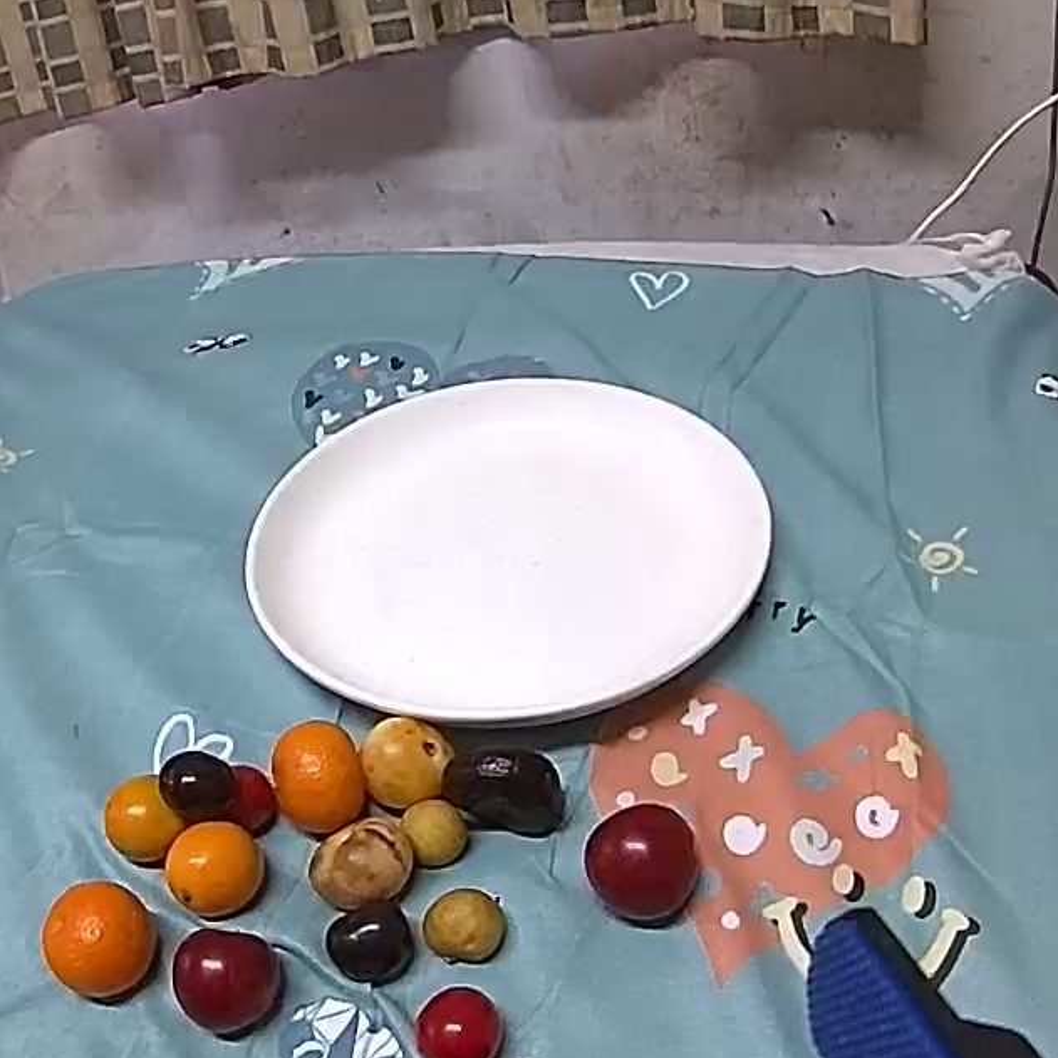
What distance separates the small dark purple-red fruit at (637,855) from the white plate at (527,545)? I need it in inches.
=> 8.3 inches
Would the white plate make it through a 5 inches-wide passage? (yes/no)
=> no
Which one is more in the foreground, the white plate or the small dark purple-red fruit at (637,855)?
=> the small dark purple-red fruit
